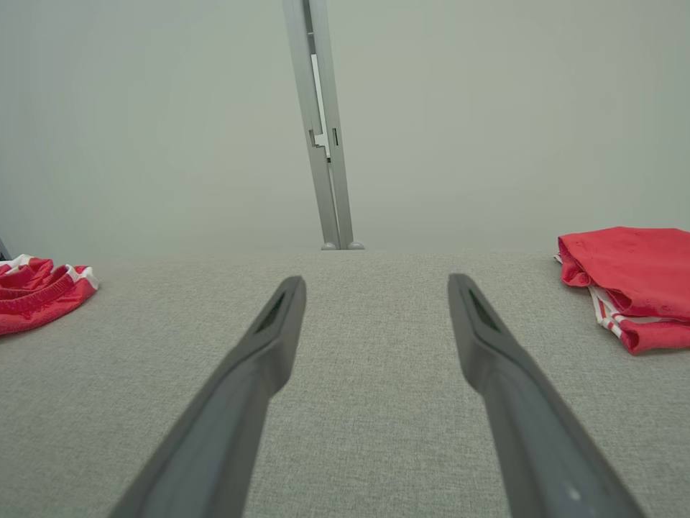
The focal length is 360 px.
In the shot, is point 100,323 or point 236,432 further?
point 100,323

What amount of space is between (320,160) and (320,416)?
0.628 m

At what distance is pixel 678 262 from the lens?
1.081 feet

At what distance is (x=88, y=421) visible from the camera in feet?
0.927

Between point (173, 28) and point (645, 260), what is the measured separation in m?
0.893

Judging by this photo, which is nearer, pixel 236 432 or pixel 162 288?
pixel 236 432

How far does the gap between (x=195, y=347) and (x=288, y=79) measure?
59.2cm

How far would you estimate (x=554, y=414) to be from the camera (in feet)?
0.200

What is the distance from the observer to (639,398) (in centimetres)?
23.1

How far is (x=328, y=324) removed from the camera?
0.345m

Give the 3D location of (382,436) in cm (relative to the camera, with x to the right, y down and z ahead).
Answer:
(2.5, 11.8, 23.5)

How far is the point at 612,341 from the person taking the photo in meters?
0.280

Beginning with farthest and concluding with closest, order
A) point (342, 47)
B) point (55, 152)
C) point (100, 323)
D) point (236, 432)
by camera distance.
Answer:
1. point (55, 152)
2. point (342, 47)
3. point (100, 323)
4. point (236, 432)

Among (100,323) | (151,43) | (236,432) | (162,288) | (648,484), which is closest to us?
(236,432)

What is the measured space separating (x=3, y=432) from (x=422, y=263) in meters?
0.427

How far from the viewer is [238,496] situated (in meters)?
0.064

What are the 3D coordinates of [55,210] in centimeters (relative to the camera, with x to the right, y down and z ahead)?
(-79.8, -13.4, 99.8)

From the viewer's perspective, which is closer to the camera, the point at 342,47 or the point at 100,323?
the point at 100,323

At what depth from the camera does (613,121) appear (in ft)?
2.077

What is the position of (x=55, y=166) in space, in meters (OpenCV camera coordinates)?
(-0.748, -0.239, 0.932)

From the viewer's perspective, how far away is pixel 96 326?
0.399m

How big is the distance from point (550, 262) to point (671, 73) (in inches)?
19.80

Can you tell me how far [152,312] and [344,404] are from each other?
0.266m
